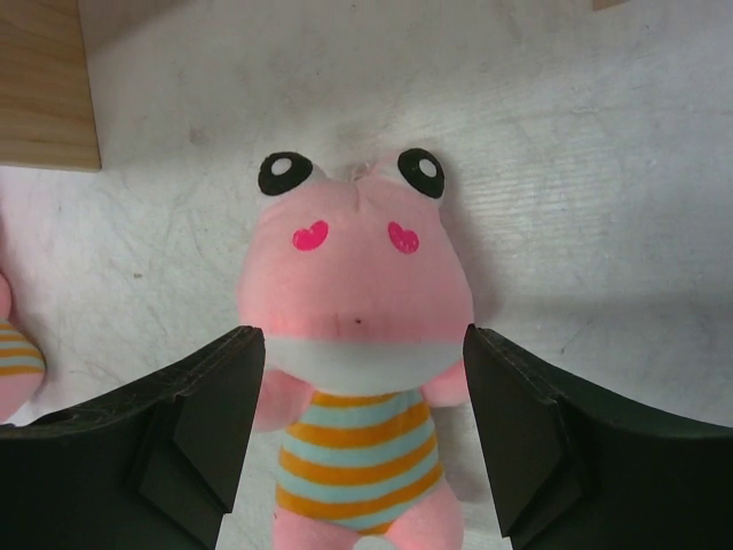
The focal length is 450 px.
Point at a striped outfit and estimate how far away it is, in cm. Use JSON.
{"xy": [360, 461], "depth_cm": 20.5}
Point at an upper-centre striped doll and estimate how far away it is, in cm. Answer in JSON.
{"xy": [355, 291], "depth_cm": 17.8}
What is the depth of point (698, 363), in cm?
19.0
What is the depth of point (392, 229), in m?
0.19
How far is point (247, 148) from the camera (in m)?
0.30
